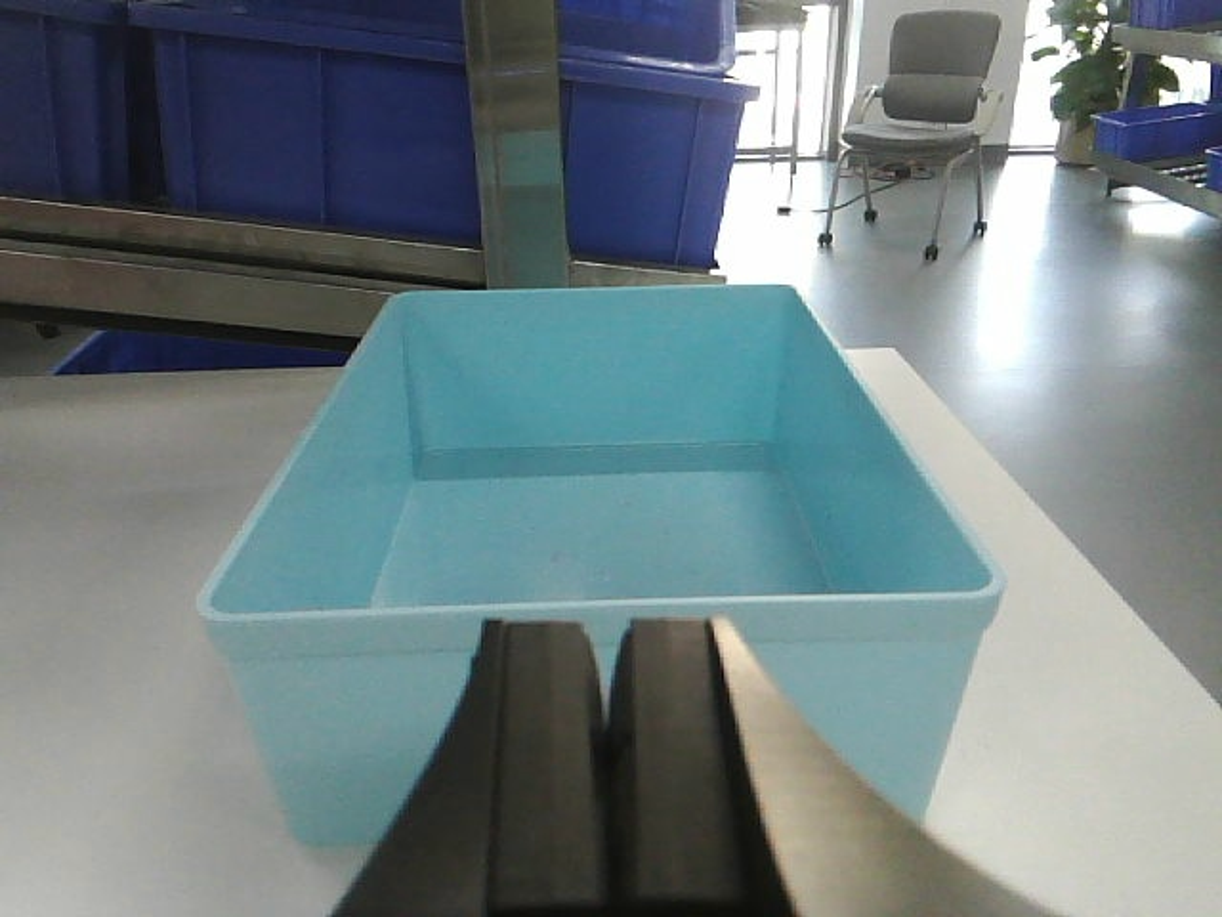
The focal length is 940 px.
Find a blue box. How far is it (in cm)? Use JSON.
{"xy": [600, 459], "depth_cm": 58.0}
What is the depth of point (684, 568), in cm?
47.6
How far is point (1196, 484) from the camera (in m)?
2.122
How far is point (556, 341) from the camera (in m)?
0.566
